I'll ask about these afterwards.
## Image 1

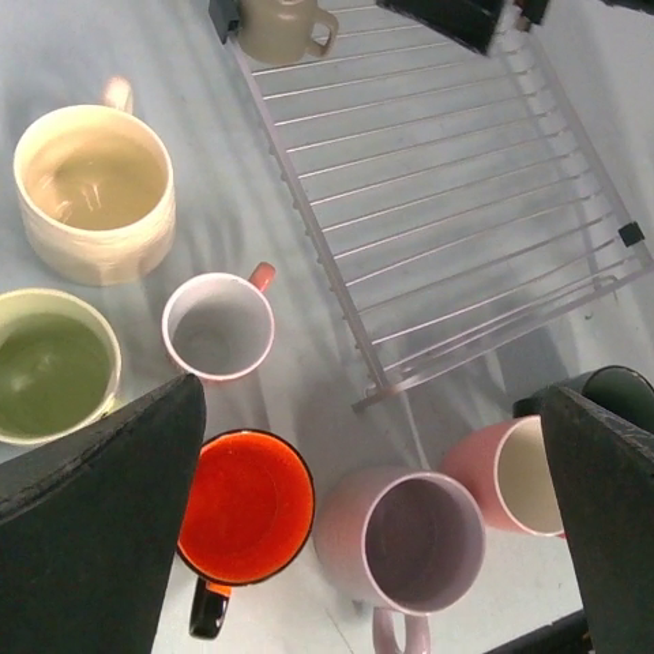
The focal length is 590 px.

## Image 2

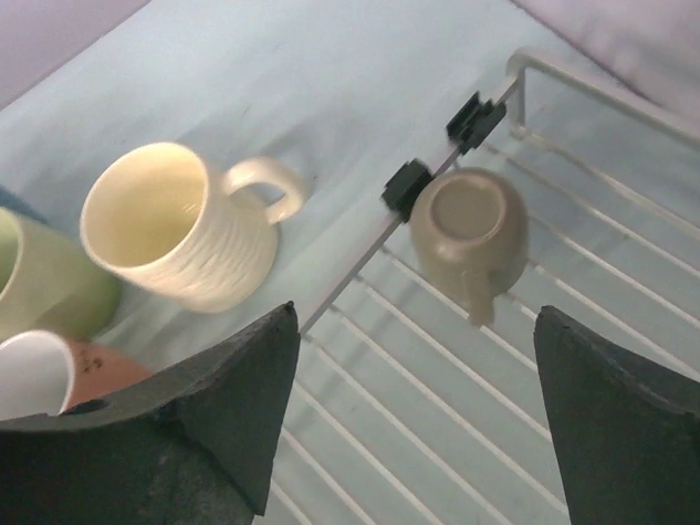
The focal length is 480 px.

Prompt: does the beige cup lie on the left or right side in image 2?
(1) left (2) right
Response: 2

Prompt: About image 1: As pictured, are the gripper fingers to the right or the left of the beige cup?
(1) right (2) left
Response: 1

